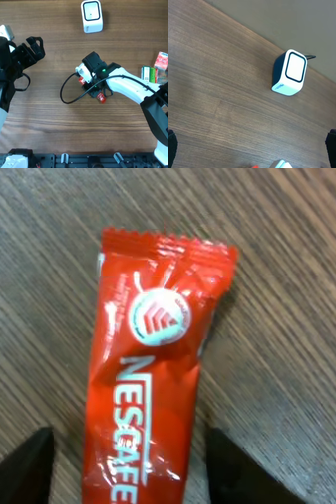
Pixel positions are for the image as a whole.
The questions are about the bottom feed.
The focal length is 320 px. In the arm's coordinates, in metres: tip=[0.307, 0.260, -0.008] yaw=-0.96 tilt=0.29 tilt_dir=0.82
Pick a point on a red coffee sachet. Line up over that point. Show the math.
Red coffee sachet: at (152, 376)
Where the gripper would land: (129, 443)
Gap right in the picture ≈ 0.006 m
Gap up in the picture ≈ 0.026 m
Picture right, in the arm's axes = (cos(yaw), sin(yaw)) = (cos(-0.96), sin(-0.96)) = (0.574, -0.819)
Picture up, in the arm's axes = (-sin(yaw), cos(yaw)) = (0.819, 0.574)
Move = gap right * picture right + gap up * picture up = 0.006 * (0.574, -0.819) + 0.026 * (0.819, 0.574) = (0.025, 0.010) m
Target = tip + move = (0.307, 0.260) + (0.025, 0.010) = (0.332, 0.270) m
Length of the move = sqrt(0.025^2 + 0.010^2) = 0.027 m
Lined up before the move (within 0.02 m)? 0.027 >= 0.02, so no
